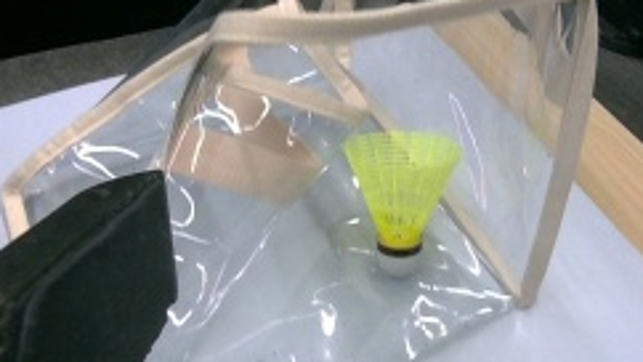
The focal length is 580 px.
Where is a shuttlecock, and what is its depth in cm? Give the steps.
Pixel: (402, 161)
Opposite edges: (365, 202), (450, 172)
Size in pixels = √((450 - 365)² + (202 - 172)²) = 90 px
Actual size ≈ 5.0 cm
Depth = focal length · actual size / size in pixels = 580 · 5.0 / 90 = 32.2 cm
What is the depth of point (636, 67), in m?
1.55
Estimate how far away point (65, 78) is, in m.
1.17
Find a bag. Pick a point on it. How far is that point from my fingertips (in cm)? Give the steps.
Where the fingertips would meet: pixel (440, 192), depth ≈ 11.2 cm
Bag: pixel (354, 110), depth ≈ 31.0 cm
Forward = object depth - fingertip depth = 31.0 - 11.2 = 19.8 cm
Right of the fingertips ≈ -3.0 cm
Down from the fingertips ≈ -3.2 cm
Distance = √(forward² + right² + down²) = √(19.8² + (-3.0)² + (-3.2)²) = 20.3 cm
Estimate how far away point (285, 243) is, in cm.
35.4
